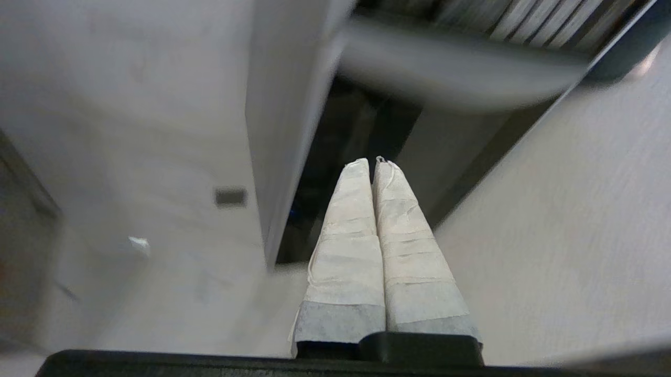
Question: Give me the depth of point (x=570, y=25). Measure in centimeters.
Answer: Approx. 25.1 cm

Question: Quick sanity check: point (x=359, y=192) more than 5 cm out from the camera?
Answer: Yep

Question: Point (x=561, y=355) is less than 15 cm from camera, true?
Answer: Nope

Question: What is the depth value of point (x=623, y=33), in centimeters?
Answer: Approx. 27.7 cm

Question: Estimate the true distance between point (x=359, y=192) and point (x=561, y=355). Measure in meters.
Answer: Approx. 0.394 m

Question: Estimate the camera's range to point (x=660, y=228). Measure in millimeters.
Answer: Approx. 273 mm

